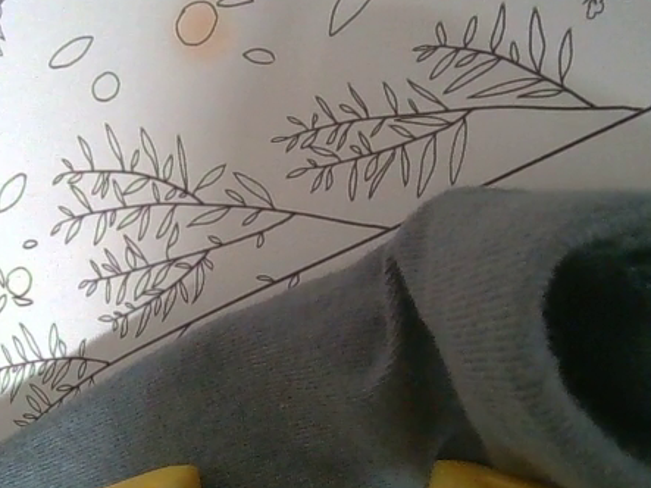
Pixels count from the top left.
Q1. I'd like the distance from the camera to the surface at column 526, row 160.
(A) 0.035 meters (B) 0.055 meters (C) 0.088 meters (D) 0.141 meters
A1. C

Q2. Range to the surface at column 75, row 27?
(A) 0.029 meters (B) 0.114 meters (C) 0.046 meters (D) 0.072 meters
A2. B

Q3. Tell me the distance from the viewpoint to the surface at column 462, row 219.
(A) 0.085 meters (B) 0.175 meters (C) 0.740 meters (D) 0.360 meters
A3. A

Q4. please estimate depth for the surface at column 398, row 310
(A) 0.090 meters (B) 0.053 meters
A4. A

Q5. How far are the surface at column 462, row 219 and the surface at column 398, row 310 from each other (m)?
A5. 0.017 meters

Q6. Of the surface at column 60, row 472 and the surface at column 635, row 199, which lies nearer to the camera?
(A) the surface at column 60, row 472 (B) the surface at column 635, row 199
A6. B

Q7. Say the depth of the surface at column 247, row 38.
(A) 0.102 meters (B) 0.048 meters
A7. A

